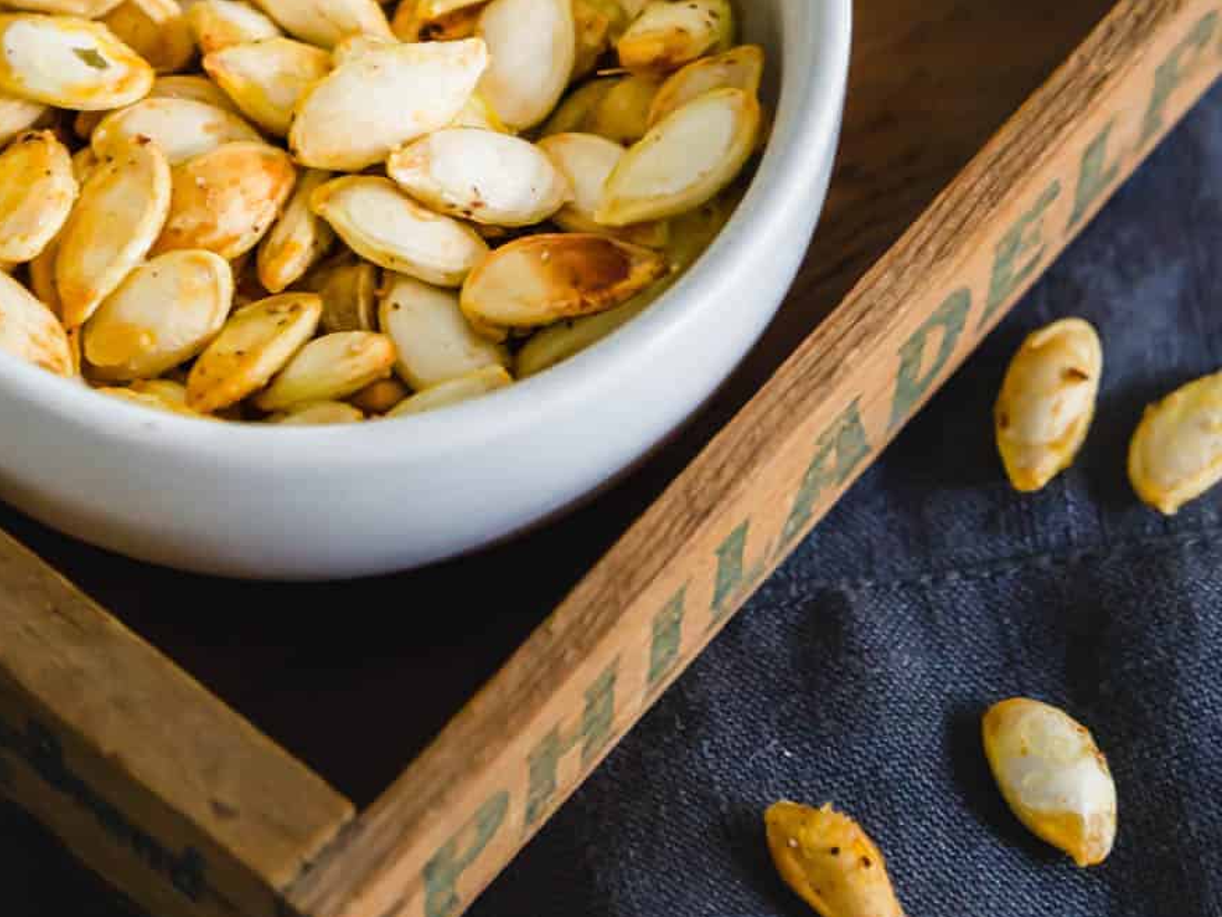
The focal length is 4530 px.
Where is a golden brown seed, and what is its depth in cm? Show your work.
Position in the image: (554, 278)
Opposite edges: (461, 293), (660, 258)
Apparent size = sqrt((660 - 461)**2 + (293 - 258)**2) = 202 px
True size ~ 2.0 cm
Distance from the camera = focal length * true size / apparent size = 4530 * 2.0 / 202 = 44.9 cm
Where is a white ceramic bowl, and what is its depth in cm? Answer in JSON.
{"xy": [311, 465], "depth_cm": 43.3}
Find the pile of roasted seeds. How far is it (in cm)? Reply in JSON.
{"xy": [288, 55], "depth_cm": 47.2}
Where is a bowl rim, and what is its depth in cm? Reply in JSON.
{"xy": [468, 416], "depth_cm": 43.4}
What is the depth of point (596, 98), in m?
0.480
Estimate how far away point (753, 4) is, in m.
0.483
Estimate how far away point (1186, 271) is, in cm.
52.1
